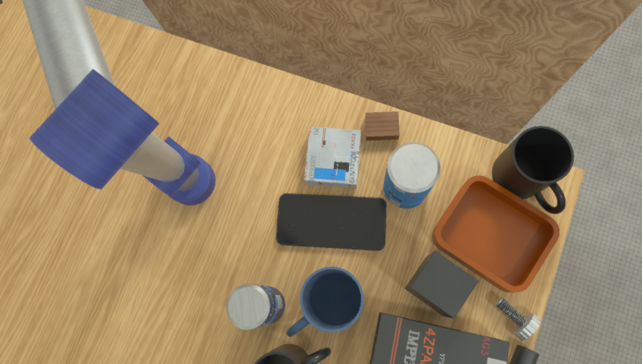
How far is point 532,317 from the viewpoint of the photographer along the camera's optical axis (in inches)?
25.98

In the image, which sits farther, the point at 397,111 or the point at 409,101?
the point at 409,101

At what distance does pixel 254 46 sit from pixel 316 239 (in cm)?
94.0

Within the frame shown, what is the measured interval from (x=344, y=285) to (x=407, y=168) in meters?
0.20

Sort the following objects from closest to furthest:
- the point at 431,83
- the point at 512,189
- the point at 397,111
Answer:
the point at 512,189, the point at 397,111, the point at 431,83

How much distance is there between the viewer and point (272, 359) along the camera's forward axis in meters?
0.70

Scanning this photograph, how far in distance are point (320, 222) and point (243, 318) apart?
19.9 centimetres

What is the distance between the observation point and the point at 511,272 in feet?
2.31

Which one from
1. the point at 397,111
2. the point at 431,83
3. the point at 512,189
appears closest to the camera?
the point at 512,189

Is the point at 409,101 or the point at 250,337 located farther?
the point at 409,101

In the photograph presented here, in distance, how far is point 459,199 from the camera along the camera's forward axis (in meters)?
0.70

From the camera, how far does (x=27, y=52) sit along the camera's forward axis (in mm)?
847

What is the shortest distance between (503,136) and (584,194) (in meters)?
0.35

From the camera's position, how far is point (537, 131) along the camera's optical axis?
0.66 m

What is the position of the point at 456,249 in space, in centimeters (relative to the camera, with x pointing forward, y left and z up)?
(71.6, -19.4, -9.6)

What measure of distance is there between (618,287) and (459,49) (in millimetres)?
922

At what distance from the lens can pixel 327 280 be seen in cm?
71.9

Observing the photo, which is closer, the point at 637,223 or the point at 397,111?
the point at 397,111

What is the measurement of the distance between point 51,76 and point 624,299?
1.62 metres

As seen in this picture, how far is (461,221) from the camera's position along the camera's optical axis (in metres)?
0.72

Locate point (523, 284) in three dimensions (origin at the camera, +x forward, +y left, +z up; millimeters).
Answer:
(671, -271, -137)

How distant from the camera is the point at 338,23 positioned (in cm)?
118.9

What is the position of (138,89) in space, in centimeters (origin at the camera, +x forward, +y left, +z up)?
(81.6, 29.7, 15.1)
